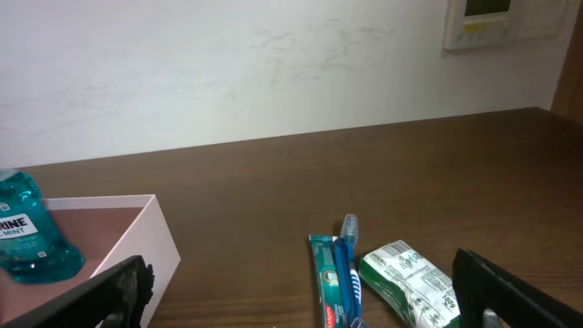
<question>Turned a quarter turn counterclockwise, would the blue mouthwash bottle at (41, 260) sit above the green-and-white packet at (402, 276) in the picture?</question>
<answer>no</answer>
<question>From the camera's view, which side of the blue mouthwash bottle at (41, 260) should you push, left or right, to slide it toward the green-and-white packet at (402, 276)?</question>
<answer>left</answer>
